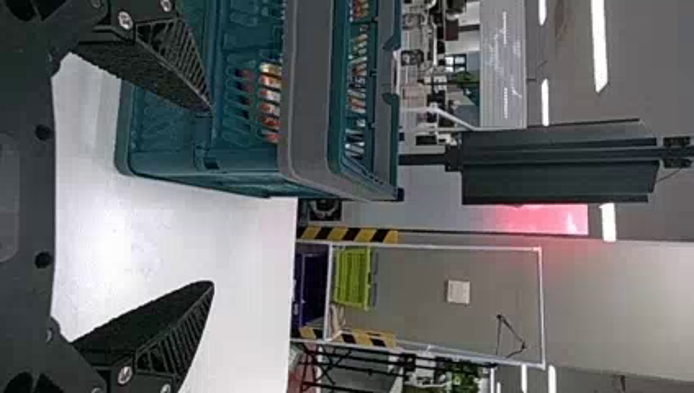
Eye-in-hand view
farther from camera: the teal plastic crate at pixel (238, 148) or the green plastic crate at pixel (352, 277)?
green plastic crate
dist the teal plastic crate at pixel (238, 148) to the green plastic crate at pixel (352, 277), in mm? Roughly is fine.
1721
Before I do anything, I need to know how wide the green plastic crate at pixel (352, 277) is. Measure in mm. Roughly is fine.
205
